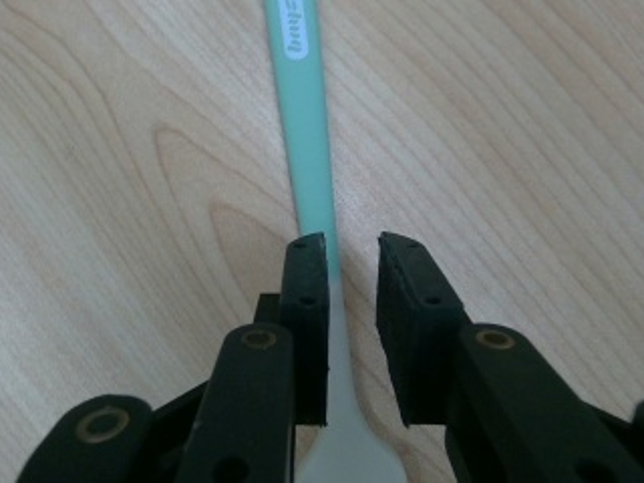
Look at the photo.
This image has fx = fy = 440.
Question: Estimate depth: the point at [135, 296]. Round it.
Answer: around 5 in

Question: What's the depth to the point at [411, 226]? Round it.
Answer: around 5 in

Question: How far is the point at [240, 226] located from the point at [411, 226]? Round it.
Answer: around 2 in

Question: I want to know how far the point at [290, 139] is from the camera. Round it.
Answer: around 5 in

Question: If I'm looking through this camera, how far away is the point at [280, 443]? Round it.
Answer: around 2 in

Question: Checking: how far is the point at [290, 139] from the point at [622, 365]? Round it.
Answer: around 5 in

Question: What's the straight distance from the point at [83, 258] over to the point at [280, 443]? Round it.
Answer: around 4 in

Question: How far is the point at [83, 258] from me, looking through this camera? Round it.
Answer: around 5 in

